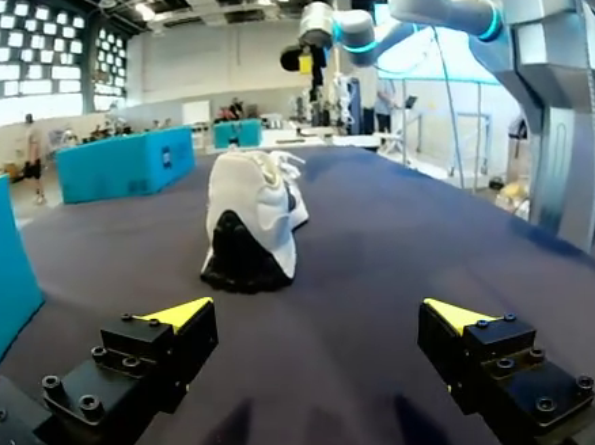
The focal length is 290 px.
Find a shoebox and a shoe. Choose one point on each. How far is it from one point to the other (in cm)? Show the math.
Shoebox: at (245, 133), depth ≈ 172.7 cm
Shoe: at (250, 253), depth ≈ 23.5 cm
Offset across the image ≈ 59.7 cm
Depth offset = 172.7 − 23.5 = 149.2 cm
Straight-line distance = √(offset across the image² + depth offset²) = √(59.7² + 149.2²) = 160.7 cm
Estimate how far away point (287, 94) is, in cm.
651.0
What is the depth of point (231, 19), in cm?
618.1
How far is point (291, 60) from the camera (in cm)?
64.2
